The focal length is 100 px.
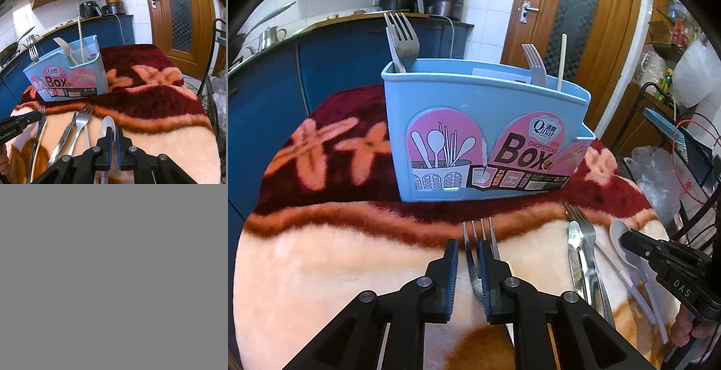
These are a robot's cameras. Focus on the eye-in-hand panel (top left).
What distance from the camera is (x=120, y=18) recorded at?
100.5cm

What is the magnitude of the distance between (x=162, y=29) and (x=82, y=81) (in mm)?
1271

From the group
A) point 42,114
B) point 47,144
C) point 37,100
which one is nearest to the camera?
point 47,144

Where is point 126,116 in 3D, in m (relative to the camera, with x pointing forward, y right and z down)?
(0.145, 0.020, 0.037)

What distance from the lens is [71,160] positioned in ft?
0.184

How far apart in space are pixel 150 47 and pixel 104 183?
443 mm

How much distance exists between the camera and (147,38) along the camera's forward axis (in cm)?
124.4

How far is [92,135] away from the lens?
5.17 inches

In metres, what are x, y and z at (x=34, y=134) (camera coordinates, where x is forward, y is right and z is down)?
(0.146, -0.166, 0.084)

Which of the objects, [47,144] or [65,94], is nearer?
[47,144]

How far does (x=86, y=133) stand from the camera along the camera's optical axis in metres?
0.133

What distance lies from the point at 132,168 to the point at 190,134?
0.335 feet

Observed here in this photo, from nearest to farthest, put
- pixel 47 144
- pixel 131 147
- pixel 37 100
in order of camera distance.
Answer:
1. pixel 131 147
2. pixel 47 144
3. pixel 37 100

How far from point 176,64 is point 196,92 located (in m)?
0.448

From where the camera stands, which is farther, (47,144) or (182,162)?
(47,144)

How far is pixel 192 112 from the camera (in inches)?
4.80

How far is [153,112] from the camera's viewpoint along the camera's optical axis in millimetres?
139

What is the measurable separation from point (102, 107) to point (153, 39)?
134.3 centimetres

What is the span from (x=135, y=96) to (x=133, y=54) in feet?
0.686

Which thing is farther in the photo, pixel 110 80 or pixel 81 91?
pixel 110 80

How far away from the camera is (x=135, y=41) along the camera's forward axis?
1393 millimetres

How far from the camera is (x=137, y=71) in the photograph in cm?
23.1

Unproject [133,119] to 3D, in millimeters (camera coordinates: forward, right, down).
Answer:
(139, 29, 40)
